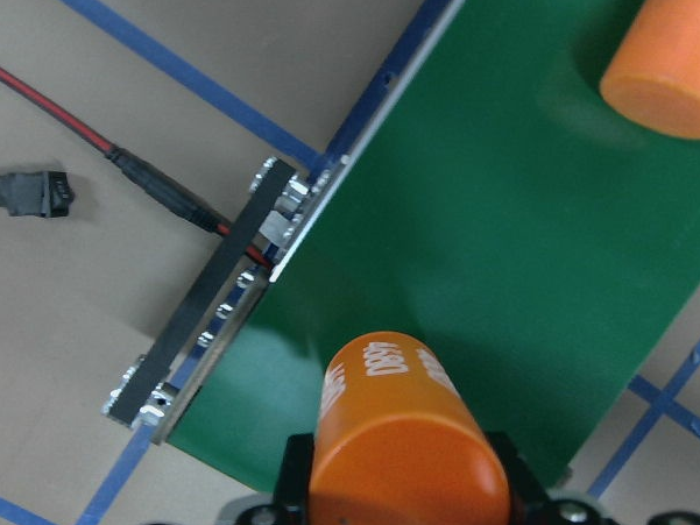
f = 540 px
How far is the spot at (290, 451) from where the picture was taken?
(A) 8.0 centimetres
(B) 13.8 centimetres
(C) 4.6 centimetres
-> (B)
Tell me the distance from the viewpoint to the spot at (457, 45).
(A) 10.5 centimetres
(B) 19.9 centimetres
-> (B)
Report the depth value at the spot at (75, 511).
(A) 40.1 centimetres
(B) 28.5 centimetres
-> (B)
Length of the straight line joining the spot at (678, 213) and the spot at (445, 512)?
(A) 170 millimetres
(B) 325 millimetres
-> (A)
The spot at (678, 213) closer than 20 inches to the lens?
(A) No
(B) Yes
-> (B)
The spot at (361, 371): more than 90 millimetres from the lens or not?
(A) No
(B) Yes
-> (B)
